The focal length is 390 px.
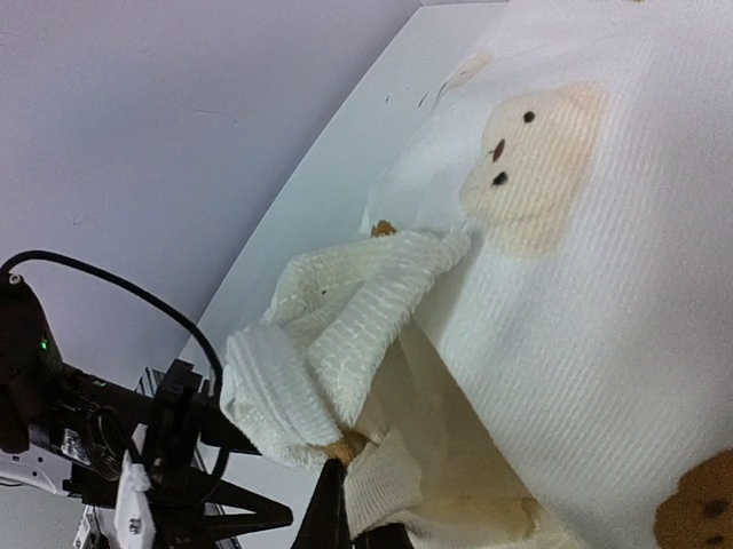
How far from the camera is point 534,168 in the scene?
3.01 inches

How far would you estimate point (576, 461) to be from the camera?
0.066m

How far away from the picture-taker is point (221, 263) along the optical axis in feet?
1.872

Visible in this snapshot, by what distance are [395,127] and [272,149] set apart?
7.61 inches

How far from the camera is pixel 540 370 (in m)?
0.072

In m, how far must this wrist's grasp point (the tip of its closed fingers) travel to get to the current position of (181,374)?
0.143

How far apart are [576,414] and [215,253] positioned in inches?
21.93

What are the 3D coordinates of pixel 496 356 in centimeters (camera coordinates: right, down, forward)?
(2.9, 1.7, 7.9)

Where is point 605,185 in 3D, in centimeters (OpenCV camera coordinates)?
(4.8, -1.7, 6.5)

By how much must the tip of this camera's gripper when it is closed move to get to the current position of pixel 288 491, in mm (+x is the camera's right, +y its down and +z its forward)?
(-67, 155, 242)

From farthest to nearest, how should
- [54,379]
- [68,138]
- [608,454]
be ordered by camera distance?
1. [68,138]
2. [54,379]
3. [608,454]

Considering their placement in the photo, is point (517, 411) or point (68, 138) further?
point (68, 138)

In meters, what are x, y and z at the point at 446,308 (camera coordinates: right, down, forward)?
(0.020, 0.007, 0.087)

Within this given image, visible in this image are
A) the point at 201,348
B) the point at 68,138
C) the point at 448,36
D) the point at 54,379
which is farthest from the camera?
the point at 201,348

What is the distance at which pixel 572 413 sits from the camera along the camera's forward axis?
0.067m

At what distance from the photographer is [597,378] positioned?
0.064m

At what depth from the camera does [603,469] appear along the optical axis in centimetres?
6.1

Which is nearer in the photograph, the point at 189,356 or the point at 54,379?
the point at 54,379

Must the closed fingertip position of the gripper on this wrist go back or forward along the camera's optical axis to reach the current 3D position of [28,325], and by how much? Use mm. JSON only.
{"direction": "forward", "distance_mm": 32}

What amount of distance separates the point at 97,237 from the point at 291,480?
1.278ft

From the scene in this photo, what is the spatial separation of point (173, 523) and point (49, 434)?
104 millimetres

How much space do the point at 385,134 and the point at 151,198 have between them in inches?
12.36

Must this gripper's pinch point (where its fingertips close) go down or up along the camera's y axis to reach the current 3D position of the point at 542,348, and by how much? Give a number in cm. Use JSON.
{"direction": "up", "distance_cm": 3.7}

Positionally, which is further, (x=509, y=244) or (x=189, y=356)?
(x=189, y=356)

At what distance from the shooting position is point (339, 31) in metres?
0.507

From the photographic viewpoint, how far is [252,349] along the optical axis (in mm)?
87
